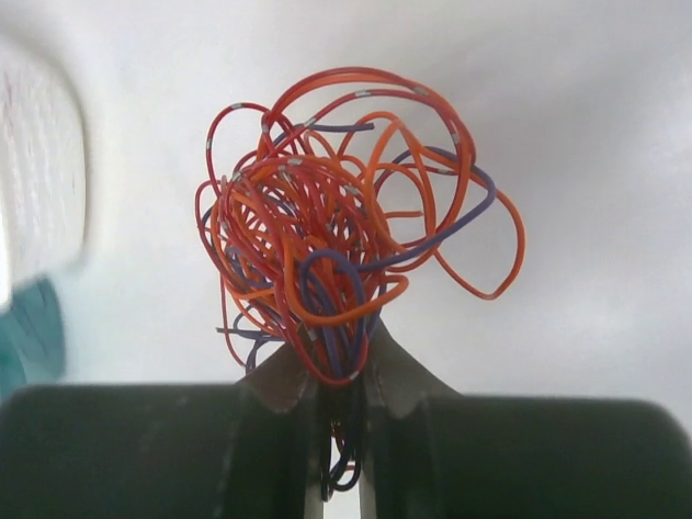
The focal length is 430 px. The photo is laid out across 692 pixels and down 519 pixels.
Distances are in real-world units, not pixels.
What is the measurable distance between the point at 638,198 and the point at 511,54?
0.09 metres

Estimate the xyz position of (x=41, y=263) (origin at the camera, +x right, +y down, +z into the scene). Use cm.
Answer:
(-28.0, 0.4, 38.7)

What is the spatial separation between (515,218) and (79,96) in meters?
0.37

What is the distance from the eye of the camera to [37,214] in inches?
13.91

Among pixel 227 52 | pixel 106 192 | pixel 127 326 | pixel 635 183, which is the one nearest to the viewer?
pixel 635 183

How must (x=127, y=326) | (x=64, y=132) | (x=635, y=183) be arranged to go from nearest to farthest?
1. (x=635, y=183)
2. (x=64, y=132)
3. (x=127, y=326)

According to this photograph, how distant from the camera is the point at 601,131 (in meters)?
0.20

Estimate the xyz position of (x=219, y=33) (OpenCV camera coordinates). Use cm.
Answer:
(-8.8, -15.9, 29.8)

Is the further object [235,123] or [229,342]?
[229,342]

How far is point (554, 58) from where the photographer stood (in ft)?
0.67

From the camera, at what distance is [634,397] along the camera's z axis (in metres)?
0.23

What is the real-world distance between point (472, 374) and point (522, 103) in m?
0.16

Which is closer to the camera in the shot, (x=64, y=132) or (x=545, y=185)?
(x=545, y=185)

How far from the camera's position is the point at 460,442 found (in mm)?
31

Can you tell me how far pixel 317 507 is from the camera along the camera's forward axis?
0.08 m

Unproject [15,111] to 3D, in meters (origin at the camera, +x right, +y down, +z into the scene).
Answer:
(-0.243, -0.109, 0.312)

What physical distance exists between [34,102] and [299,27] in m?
0.22

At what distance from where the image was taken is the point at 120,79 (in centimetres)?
36.0

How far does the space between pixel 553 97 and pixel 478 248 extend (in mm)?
86

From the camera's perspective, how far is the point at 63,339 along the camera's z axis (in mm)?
536

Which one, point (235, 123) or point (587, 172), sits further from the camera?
point (235, 123)

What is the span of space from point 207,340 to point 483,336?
25.1 cm

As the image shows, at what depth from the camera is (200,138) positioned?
0.33 m
